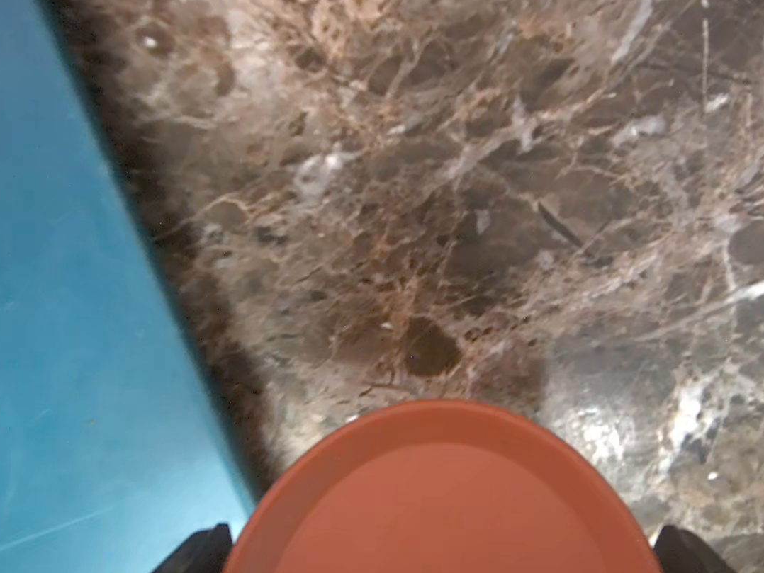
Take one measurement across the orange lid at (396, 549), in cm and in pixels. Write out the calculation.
Real span ~ 6.8 cm
Opposite edges: (233, 549), (650, 549)
Apparent span = 650 - 233 = 417 px
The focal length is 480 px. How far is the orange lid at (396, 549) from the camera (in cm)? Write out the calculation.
Depth = focal length * real span / apparent span = 480 * 6.8 / 417 = 7.8 cm
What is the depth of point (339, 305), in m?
0.135
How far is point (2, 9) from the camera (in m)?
0.122
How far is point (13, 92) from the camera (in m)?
0.124
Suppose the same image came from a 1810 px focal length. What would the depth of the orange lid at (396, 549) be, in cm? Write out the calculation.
Depth = focal length * real span / apparent span = 1810 * 6.8 / 417 = 29.5 cm
